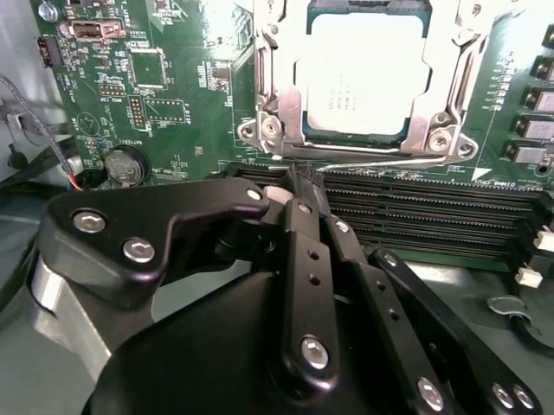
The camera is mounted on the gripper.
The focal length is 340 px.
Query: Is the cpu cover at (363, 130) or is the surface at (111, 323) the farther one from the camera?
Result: cpu cover at (363, 130)
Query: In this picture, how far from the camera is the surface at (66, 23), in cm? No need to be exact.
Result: 14
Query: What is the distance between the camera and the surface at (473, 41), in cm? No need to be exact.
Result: 12
